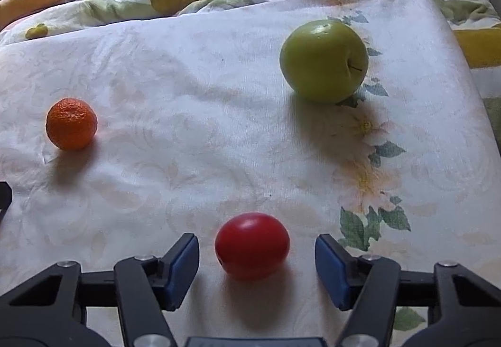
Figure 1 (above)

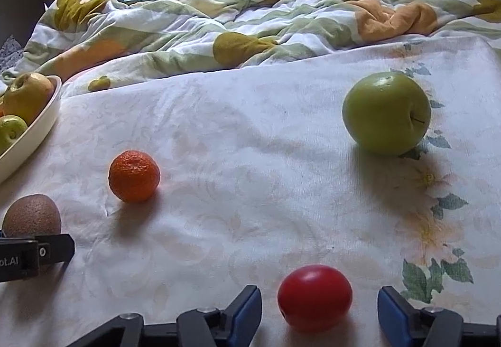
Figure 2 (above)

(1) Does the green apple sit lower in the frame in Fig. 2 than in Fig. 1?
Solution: yes
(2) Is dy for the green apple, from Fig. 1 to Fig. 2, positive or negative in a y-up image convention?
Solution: negative
